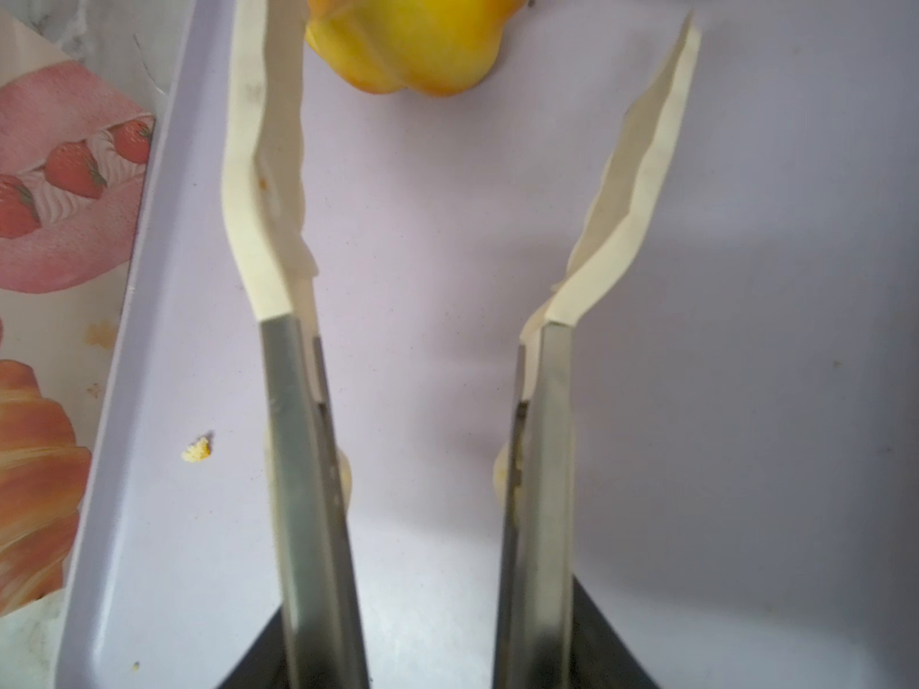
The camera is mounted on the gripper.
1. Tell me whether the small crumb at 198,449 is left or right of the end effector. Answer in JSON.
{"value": "left"}
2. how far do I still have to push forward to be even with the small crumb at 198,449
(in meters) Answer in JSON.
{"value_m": 0.062}
